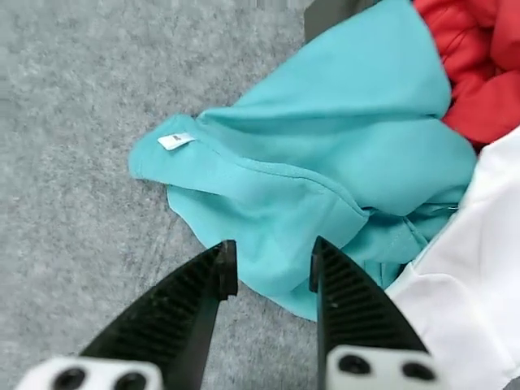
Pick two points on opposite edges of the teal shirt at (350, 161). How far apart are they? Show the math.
Physical size ≈ 14.6 cm
Opposite edges: (203, 244), (447, 108)
Size in pixels = sqrt((447 - 203)^2 + (244 - 108)^2) = 279 px
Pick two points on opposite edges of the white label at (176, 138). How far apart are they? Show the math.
Physical size ≈ 1.5 cm
Opposite edges: (161, 145), (188, 134)
Size in pixels = sqrt((188 - 161)^2 + (145 - 134)^2) = 29 px
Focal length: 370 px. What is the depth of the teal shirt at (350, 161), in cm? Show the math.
Depth = focal length * physical size / size in pixels = 370 * 14.6 / 279 = 19.4 cm
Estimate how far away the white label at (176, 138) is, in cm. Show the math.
Depth = focal length * physical size / size in pixels = 370 * 1.5 / 29 = 19.1 cm
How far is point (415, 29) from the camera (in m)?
0.180
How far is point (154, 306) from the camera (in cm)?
9.7
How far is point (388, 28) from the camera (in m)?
0.183
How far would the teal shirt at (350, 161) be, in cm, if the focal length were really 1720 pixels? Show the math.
Depth = focal length * physical size / size in pixels = 1720 * 14.6 / 279 = 90.0 cm
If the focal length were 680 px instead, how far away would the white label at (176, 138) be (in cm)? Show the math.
Depth = focal length * physical size / size in pixels = 680 * 1.5 / 29 = 35.2 cm
